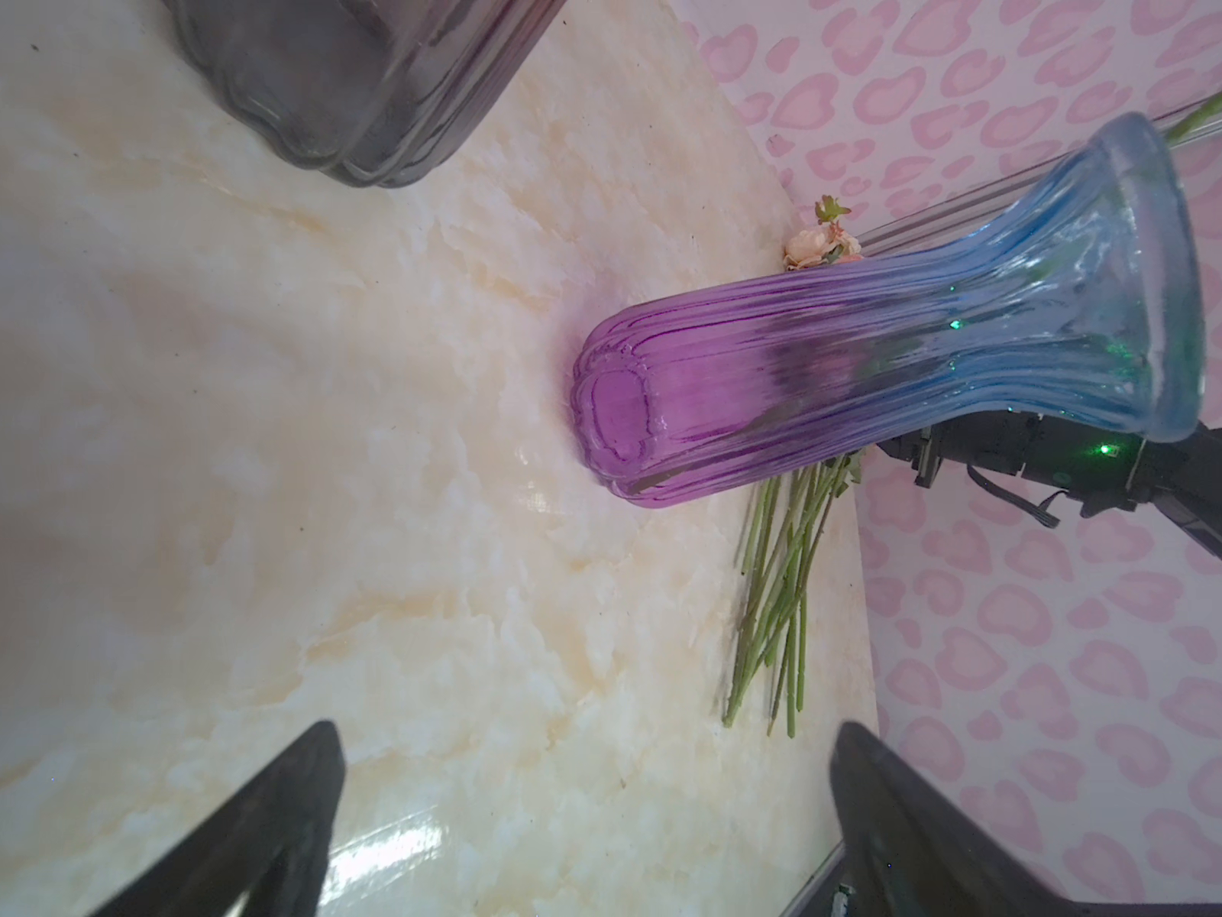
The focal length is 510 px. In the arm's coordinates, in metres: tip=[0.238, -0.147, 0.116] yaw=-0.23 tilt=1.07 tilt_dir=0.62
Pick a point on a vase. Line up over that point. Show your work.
Vase: at (741, 380)
Spot straight below the gripper: (309, 694)
Offset right in the image: about 0.127 m
Offset up in the image: about 0.113 m
Image right, in the arm's axes = (cos(yaw), sin(yaw)) = (cos(-0.23), sin(-0.23)) = (0.974, -0.228)
Image up, in the arm's axes = (-sin(yaw), cos(yaw)) = (0.228, 0.974)
Move = offset right * image right + offset up * image up = 0.127 * (0.974, -0.228) + 0.113 * (0.228, 0.974) = (0.149, 0.081) m
New position = tip + move = (0.238, -0.147) + (0.149, 0.081) = (0.387, -0.066) m
Length of the move = sqrt(0.149^2 + 0.081^2) = 0.170 m
Lined up to begin with (within 0.02 m)? 0.170 >= 0.02, so no
